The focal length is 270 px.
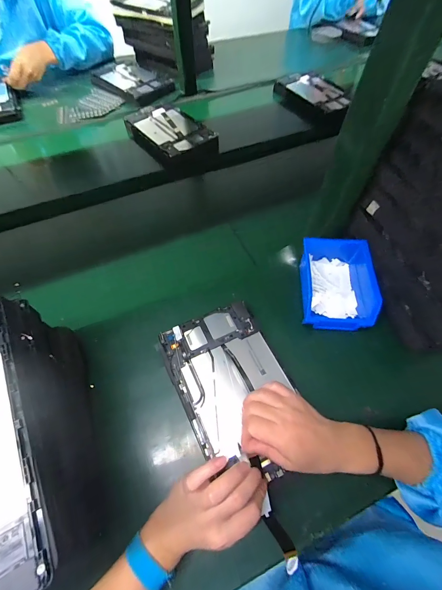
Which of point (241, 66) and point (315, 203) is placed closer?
point (315, 203)

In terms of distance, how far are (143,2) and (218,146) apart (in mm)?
593

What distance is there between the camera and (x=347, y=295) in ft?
1.54

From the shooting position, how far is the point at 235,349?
1.337ft

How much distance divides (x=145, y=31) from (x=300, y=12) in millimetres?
950

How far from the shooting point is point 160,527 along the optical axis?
0.28 meters

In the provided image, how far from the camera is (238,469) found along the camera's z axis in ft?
0.84

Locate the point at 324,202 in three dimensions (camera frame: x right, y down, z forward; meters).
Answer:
(0.190, -0.169, 0.489)

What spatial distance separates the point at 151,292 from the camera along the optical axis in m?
0.61

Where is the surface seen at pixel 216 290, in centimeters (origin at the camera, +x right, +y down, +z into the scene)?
(-1.1, -1.1, 59.7)

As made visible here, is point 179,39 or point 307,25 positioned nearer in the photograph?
point 179,39

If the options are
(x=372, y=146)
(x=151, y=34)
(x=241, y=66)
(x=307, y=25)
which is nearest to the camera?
(x=372, y=146)

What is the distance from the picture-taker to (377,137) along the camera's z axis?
38.3cm

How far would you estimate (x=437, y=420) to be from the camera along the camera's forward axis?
1.078 ft

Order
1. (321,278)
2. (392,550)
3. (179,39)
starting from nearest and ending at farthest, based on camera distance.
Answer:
(392,550) < (321,278) < (179,39)

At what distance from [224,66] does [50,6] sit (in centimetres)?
62.9

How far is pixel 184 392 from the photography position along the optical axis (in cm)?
37.5

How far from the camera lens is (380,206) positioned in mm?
411

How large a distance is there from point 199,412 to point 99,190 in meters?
0.68

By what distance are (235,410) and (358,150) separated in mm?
431

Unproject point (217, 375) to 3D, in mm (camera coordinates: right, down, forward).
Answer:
(-5, 117, 388)

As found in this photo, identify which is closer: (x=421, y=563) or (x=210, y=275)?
(x=421, y=563)

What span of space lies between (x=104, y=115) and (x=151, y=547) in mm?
1013
